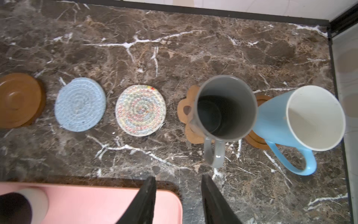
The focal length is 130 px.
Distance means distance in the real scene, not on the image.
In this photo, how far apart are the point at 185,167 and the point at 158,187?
0.211 ft

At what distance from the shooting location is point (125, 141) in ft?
0.865

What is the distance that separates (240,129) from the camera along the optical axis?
17.1cm

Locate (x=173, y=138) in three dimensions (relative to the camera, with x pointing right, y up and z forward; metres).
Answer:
(-0.012, -0.053, 0.268)

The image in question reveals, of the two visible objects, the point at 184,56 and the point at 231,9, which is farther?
the point at 231,9

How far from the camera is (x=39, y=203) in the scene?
0.735 feet

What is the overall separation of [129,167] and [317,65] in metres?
0.489

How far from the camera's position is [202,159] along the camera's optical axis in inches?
10.39

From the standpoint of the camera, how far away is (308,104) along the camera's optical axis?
0.625 ft

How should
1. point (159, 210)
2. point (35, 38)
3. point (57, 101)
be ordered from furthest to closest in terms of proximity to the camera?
point (35, 38) → point (57, 101) → point (159, 210)

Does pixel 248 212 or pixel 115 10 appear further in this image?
pixel 115 10

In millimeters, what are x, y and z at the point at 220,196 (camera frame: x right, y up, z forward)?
(24, -45, 71)

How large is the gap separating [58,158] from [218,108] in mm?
340

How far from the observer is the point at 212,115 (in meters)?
0.265

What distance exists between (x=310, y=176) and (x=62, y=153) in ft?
1.706

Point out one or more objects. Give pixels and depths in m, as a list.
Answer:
- counter (174, 48): 0.298 m
- paw coaster (193, 136): 0.266 m
- grey mug (222, 108): 0.251 m

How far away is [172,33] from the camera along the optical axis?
303mm

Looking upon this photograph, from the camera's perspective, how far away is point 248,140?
0.861 feet
